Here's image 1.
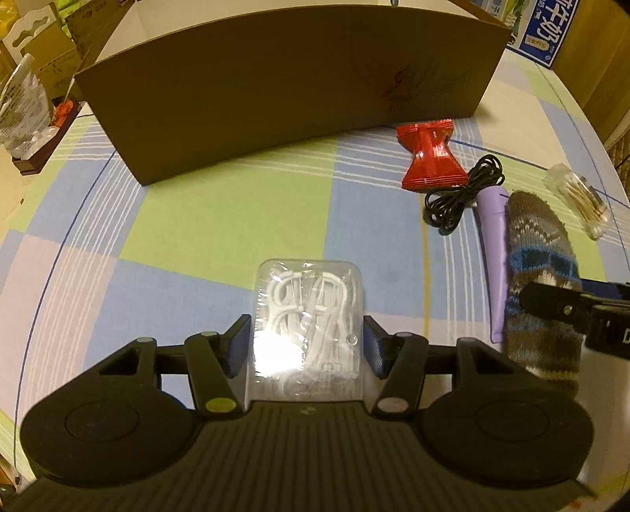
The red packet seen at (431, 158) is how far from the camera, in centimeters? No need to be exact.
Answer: 20 cm
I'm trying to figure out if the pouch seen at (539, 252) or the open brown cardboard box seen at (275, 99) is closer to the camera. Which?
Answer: the pouch
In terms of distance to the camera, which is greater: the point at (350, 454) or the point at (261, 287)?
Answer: the point at (261, 287)
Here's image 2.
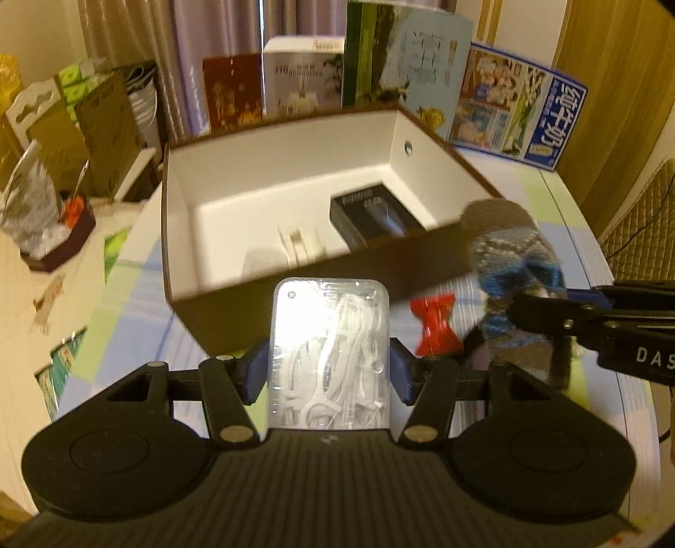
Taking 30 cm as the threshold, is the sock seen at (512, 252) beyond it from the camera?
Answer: no
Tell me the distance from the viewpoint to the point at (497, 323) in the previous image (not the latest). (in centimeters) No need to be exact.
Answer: 16 cm
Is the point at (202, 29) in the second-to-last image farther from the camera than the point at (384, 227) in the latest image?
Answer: no
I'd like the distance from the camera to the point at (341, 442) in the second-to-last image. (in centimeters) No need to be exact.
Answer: 5 cm
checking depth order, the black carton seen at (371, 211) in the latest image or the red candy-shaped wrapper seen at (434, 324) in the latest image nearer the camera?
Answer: the red candy-shaped wrapper
